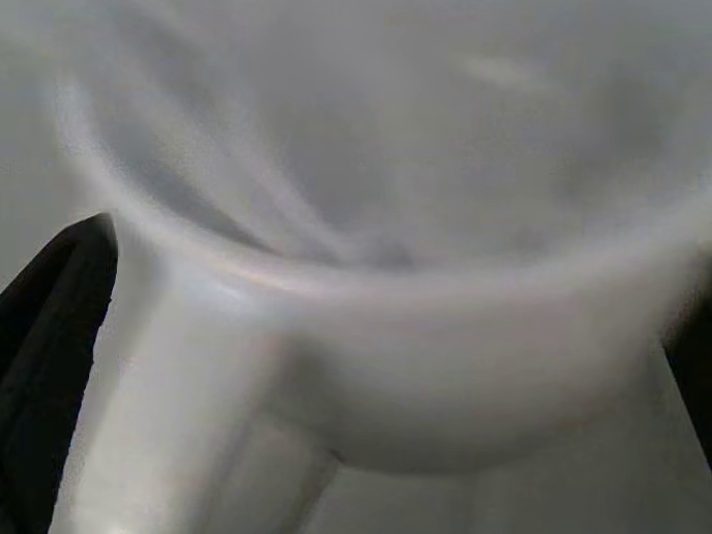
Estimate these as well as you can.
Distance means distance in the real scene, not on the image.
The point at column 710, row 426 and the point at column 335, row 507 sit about 67 mm from each other.
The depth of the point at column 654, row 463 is 120 mm.
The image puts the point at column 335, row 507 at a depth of 128 mm.
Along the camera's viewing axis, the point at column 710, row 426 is 93 mm out.
